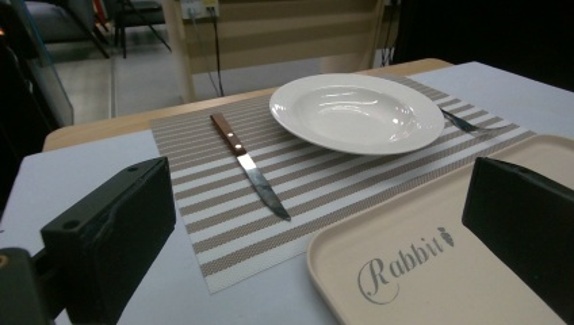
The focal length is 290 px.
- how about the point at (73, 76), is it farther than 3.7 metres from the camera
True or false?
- false
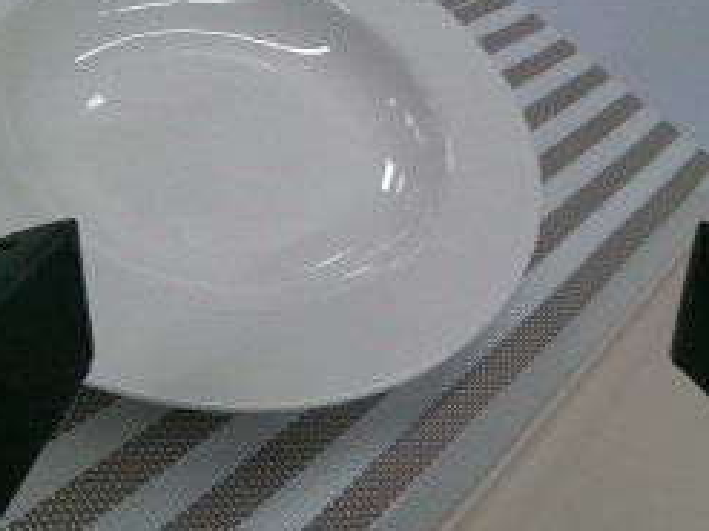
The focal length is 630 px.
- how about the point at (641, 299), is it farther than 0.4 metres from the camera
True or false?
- false
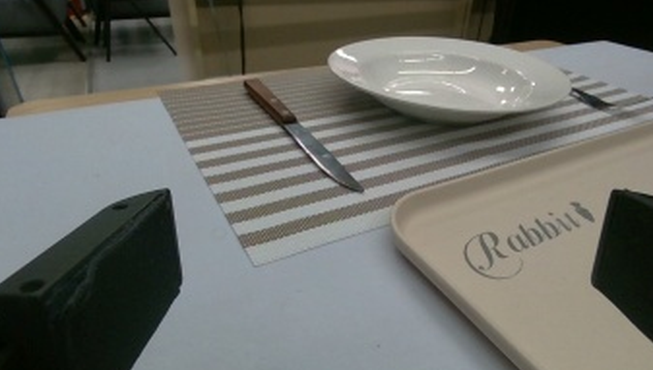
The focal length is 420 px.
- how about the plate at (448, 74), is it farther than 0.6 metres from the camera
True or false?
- false
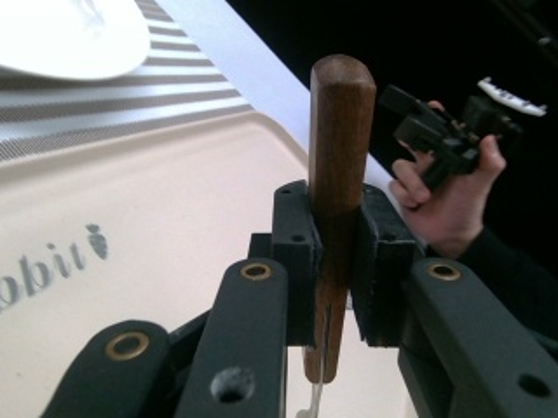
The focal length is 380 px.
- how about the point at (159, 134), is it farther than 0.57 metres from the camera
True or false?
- false
